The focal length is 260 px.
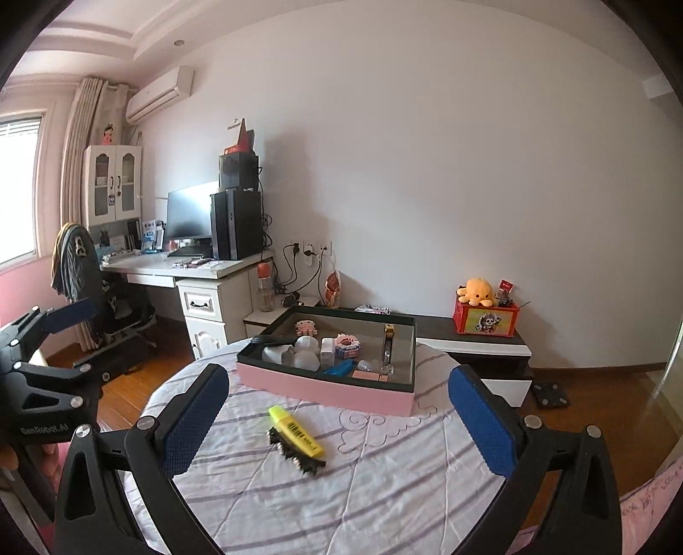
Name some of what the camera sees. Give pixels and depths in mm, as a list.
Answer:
- black hair clip (294,455): 270 mm
- low dark cabinet (470,342): 1136 mm
- pink-walled tray (324,391): 366 mm
- yellow highlighter (296,429): 309 mm

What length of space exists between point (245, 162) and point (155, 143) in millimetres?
1333

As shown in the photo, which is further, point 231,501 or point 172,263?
point 172,263

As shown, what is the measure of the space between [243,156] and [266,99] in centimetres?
52.1

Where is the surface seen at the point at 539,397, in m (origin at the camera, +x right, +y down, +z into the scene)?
(1.225, 0.632, 1.142)

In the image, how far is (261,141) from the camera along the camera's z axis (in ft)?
4.653

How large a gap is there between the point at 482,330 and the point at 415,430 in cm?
107.5

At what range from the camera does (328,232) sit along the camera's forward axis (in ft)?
4.855

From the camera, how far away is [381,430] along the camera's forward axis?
0.319 meters

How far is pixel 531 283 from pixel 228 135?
193.4cm

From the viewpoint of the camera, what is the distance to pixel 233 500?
202 millimetres

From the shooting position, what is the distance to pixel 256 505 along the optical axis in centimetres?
20.2

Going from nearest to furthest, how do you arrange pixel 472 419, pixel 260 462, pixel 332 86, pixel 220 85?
pixel 472 419 < pixel 260 462 < pixel 332 86 < pixel 220 85

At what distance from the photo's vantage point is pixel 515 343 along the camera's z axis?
3.537 feet

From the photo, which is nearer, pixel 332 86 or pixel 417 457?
pixel 417 457

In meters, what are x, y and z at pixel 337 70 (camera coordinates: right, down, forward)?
(0.003, -1.342, 1.168)

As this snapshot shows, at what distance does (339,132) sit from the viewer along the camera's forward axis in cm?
129.3

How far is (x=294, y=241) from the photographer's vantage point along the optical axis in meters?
1.550
